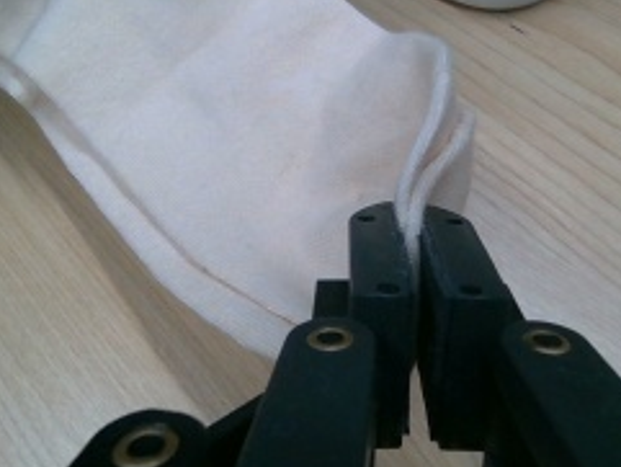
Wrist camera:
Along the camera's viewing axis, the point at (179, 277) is 0.114 m out.
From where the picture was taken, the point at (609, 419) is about 0.054 m away.
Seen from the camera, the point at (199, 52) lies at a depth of 0.160 m.
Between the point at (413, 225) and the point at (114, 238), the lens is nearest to the point at (413, 225).
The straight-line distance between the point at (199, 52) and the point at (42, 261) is 0.072 m.
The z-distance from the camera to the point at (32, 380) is 0.143 m.
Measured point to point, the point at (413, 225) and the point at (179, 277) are 0.048 m apart.
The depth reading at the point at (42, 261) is 0.161 m.
